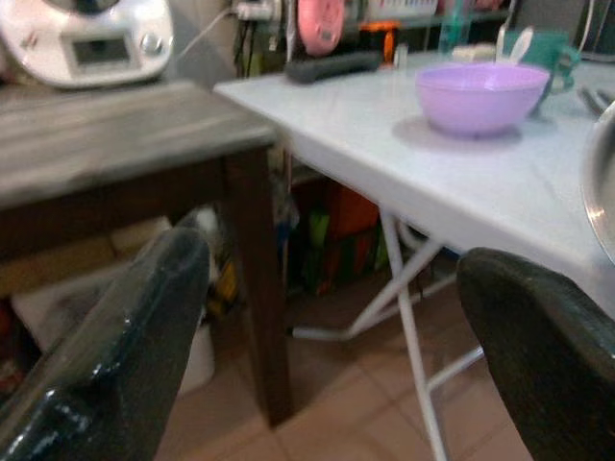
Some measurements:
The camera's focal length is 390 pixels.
Next: the surface at (367, 386) or the surface at (542, 157), which is closer to the camera? surface at (542, 157)
How far does the camera sit from the surface at (549, 277) (cm)? 7.7
What's the camera's distance to the surface at (213, 367) (cm)? 100.4
Give me the range from the camera to the surface at (585, 114). Measure in cm. 48.5
At what distance from the camera does the surface at (271, 269) appear (cm)? 63.2
What's the 3D distance the surface at (271, 269) to the surface at (213, 367) (cm)? 50.7
depth from camera for the surface at (79, 279)
Measure in cm. 92.2
